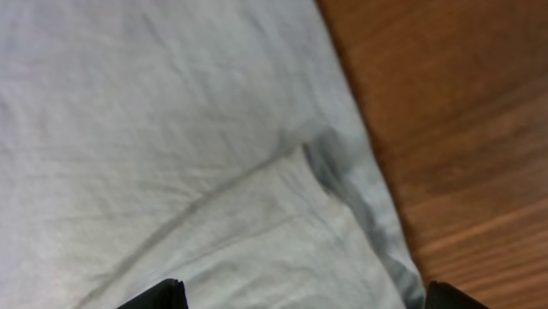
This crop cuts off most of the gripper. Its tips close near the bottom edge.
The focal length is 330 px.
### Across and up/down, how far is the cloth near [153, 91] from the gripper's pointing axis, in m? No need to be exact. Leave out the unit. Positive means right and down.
(-0.08, -0.04)

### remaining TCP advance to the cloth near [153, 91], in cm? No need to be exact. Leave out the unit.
9

